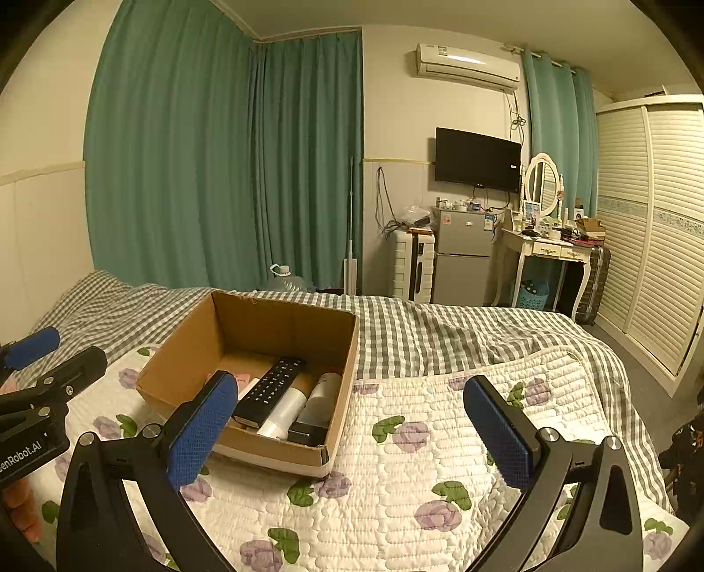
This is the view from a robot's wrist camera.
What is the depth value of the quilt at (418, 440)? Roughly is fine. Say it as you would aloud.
Twenty-nine centimetres
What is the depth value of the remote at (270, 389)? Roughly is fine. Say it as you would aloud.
Thirty-one centimetres
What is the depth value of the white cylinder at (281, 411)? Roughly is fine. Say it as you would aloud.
Twenty-nine centimetres
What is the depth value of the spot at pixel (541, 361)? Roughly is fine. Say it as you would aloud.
Thirty-three centimetres
